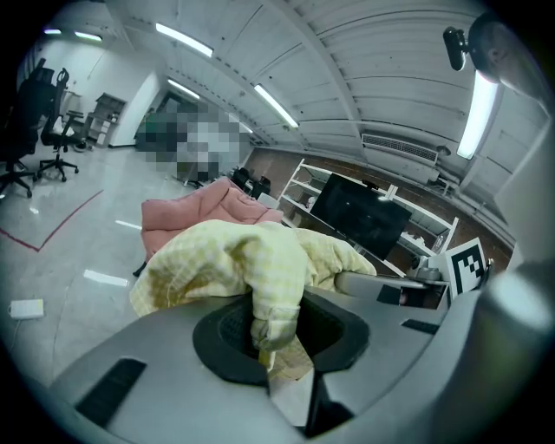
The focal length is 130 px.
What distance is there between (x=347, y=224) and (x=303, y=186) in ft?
4.497

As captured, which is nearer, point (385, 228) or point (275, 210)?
point (275, 210)

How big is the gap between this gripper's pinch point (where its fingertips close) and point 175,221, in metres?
0.863

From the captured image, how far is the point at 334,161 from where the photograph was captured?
3063 mm

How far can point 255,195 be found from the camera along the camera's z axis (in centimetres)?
287.5

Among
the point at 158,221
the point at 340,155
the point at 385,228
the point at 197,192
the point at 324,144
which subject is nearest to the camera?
the point at 158,221

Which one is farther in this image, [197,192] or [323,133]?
[323,133]

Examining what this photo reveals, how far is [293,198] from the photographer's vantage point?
11.679ft

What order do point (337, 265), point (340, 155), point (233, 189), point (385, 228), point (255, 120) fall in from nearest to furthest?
point (337, 265)
point (233, 189)
point (385, 228)
point (340, 155)
point (255, 120)

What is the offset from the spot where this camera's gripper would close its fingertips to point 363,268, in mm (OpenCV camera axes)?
(102, 8, 38)

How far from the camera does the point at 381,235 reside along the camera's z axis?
1.409 m

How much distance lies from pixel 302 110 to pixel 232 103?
2.753 meters

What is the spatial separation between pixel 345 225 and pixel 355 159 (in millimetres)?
1869

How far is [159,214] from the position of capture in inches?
22.75

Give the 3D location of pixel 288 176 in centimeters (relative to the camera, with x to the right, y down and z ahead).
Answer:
(30.7, -142.8, 403.7)

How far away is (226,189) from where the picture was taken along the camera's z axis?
1.028 meters

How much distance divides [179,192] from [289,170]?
10.382 ft

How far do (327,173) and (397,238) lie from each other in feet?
5.629

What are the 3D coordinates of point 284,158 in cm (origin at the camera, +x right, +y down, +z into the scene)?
(19.1, -227.7, 445.7)

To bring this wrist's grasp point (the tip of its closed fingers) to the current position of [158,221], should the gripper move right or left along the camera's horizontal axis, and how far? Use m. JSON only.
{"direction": "left", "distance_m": 0.679}

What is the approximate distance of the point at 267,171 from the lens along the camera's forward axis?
16.009 feet

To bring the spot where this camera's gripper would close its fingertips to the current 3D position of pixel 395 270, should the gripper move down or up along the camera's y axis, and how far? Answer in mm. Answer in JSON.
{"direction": "down", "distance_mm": 614}

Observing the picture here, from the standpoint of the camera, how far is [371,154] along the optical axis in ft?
6.647

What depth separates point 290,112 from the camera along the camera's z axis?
269.5cm

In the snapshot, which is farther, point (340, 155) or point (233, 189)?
point (340, 155)

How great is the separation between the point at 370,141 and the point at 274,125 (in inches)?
122.26

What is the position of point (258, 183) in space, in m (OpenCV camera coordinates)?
(-0.434, -0.830, 2.789)
